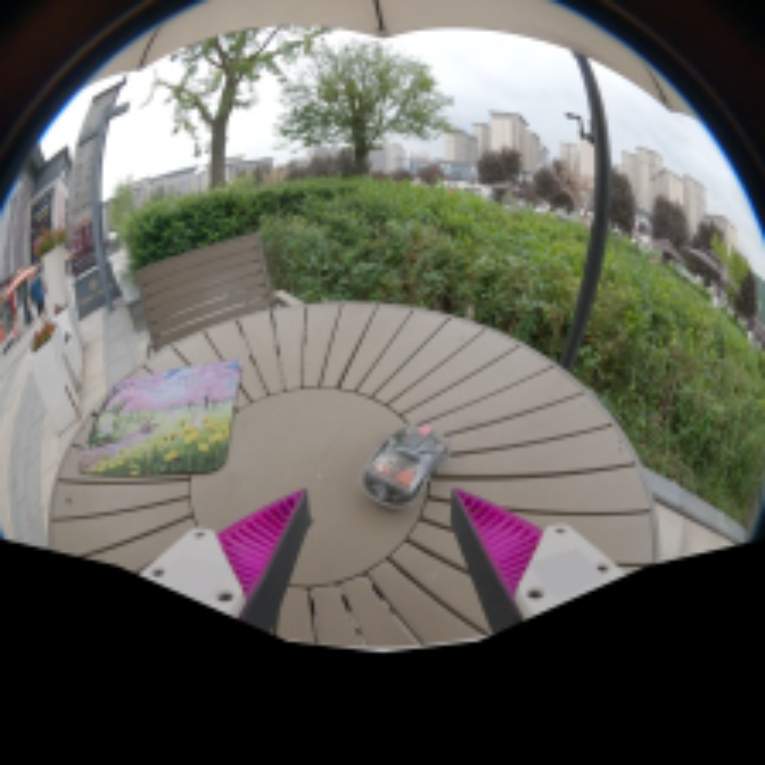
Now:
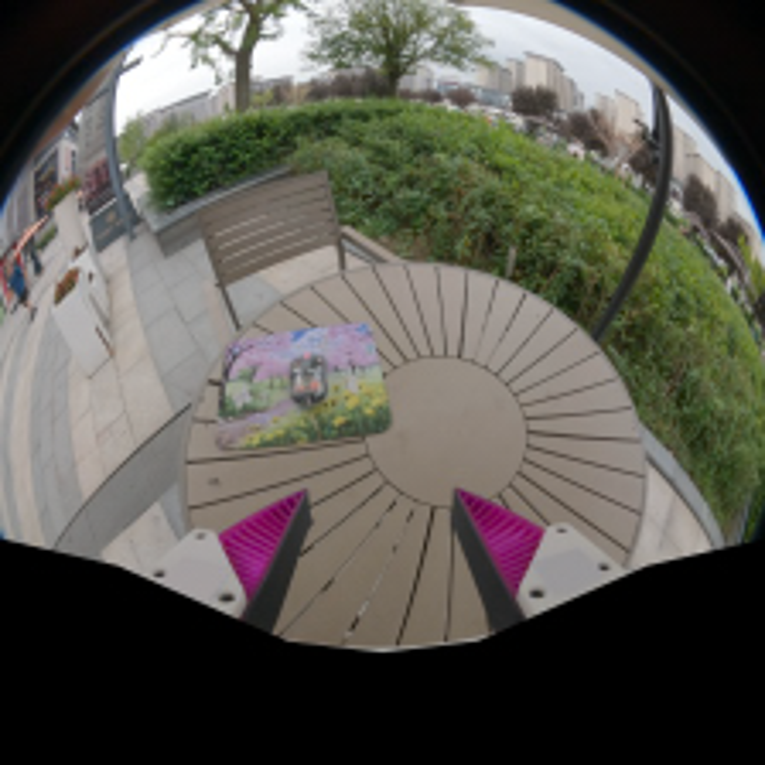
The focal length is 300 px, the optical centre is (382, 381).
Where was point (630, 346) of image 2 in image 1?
[610, 384]
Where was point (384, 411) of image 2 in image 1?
[220, 448]
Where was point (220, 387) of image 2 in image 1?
[95, 418]
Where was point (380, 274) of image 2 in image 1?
[276, 316]
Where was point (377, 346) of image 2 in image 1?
[240, 381]
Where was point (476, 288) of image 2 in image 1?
[383, 319]
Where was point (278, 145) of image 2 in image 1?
[246, 224]
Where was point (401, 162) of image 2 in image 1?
[358, 236]
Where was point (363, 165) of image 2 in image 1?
[320, 240]
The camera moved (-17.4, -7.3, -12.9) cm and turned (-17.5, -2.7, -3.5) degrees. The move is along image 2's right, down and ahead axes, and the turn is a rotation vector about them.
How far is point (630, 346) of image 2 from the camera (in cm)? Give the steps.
In image 1: (610, 384)
Lens distortion: too large to triangulate
Depth: about 130.0 cm
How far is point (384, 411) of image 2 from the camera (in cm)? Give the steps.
In image 1: (220, 448)
Lens distortion: too large to triangulate
Depth: about 44.3 cm
